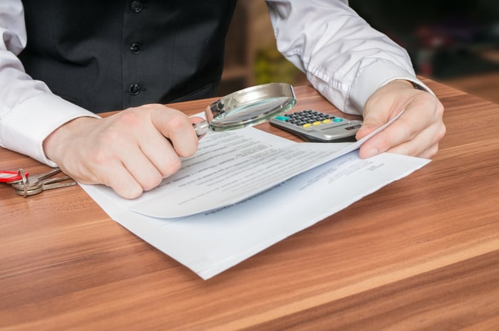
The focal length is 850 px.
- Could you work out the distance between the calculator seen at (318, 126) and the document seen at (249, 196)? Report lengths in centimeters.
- 21.1 centimeters
